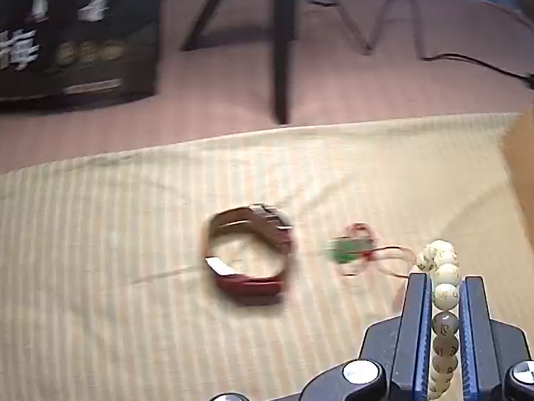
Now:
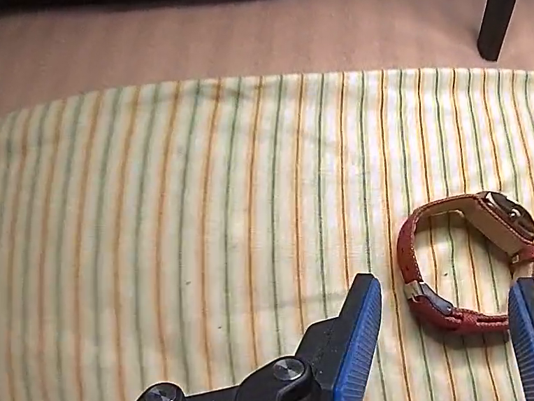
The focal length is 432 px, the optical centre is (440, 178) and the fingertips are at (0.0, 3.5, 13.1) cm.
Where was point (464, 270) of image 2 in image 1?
[250, 257]
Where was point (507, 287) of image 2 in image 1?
[279, 266]
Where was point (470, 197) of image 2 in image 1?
[242, 209]
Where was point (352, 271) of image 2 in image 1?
[178, 259]
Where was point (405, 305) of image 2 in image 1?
[213, 279]
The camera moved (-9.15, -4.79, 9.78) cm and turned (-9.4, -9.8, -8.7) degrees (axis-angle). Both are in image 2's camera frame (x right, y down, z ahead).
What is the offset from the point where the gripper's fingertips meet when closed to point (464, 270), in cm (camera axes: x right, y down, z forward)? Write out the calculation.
Match in image 1: (250, 257)
Lens distortion: too large to triangulate
Depth ≈ 18.2 cm
Right of the camera = (x - centre x) × depth / focal length = (464 - 440) × 18.2 / 432 = 1.0 cm
Down from the camera = (y - centre y) × depth / focal length = (270 - 178) × 18.2 / 432 = 3.9 cm
Offset = (right, down, depth) - fingertips = (1.0, 3.9, 18.2) - (0.0, 3.5, 13.1) = (1.0, 0.4, 5.1) cm
Between the fingers? no
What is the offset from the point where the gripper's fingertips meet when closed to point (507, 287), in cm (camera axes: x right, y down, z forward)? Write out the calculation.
Match in image 1: (279, 266)
Lens distortion: too large to triangulate
Depth ≈ 18.6 cm
Right of the camera ≈ 2.9 cm
Down from the camera ≈ 4.9 cm
Offset = (right, down, depth) - fingertips = (2.9, 4.9, 18.6) - (0.0, 3.5, 13.1) = (2.9, 1.4, 5.5) cm
Between the fingers? no
